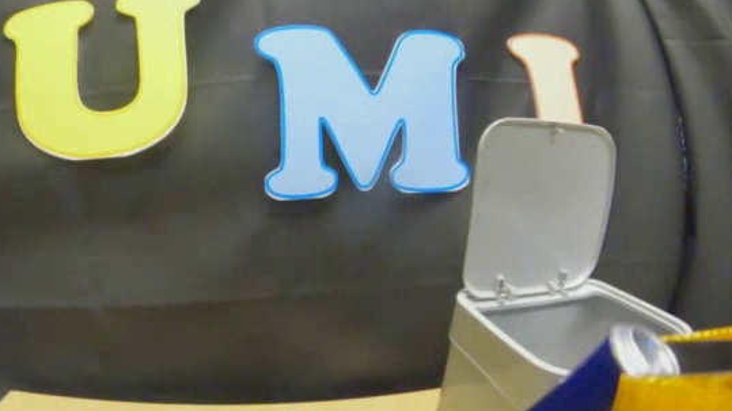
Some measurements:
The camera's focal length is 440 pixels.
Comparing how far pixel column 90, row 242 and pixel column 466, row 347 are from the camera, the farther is pixel column 90, row 242.
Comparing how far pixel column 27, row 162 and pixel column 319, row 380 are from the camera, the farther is pixel column 319, row 380.
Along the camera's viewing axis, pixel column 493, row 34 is eighty-nine centimetres out.
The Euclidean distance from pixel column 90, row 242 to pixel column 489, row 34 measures ninety-five centimetres.
